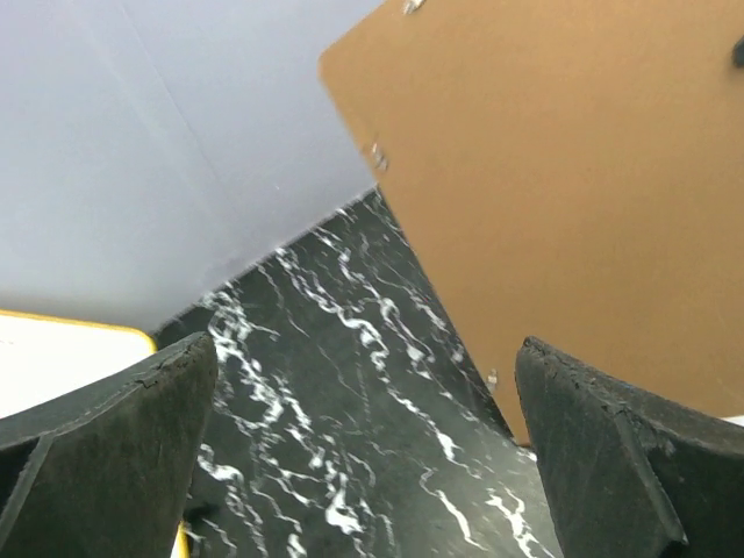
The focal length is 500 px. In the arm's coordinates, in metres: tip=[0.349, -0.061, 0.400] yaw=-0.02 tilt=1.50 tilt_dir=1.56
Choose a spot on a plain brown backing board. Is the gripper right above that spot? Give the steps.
Plain brown backing board: at (626, 183)
Spot straight below the gripper: (438, 545)
Offset right in the image: about 0.159 m
Offset up in the image: about 0.186 m
Image right, in the arm's axes = (cos(yaw), sin(yaw)) = (cos(-0.02), sin(-0.02)) = (1.000, -0.020)
Image up, in the arm's axes = (-sin(yaw), cos(yaw)) = (0.020, 1.000)
Move = offset right * image right + offset up * image up = 0.159 * (1.000, -0.020) + 0.186 * (0.020, 1.000) = (0.163, 0.183) m
Target = tip + move = (0.349, -0.061) + (0.163, 0.183) = (0.512, 0.122) m
Length of the move = sqrt(0.163^2 + 0.183^2) = 0.245 m
Lined up (within 0.02 m)? 0.245 >= 0.02, so no
